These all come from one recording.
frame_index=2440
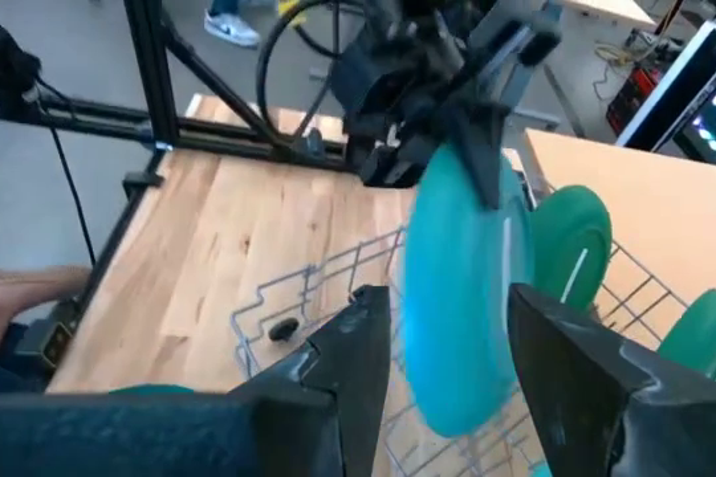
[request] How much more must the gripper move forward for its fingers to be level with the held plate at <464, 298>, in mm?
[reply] Approximately 144mm.
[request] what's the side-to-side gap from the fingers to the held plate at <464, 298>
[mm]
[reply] 27mm right.
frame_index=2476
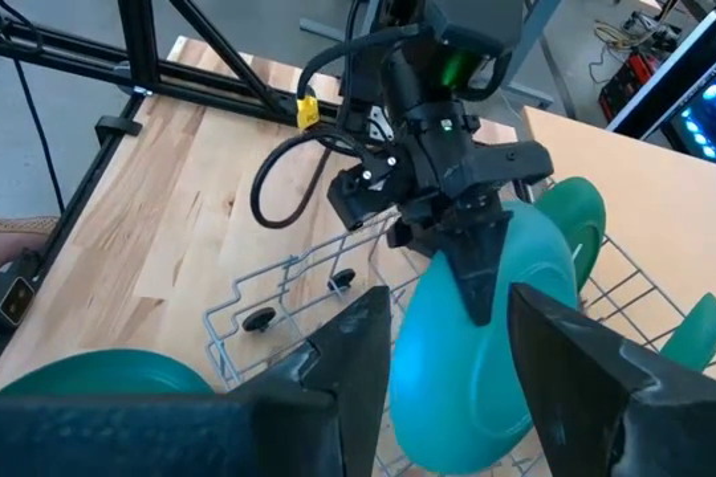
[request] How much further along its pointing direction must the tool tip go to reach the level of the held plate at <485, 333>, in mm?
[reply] Approximately 166mm.
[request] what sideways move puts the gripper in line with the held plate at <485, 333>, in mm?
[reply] 47mm right.
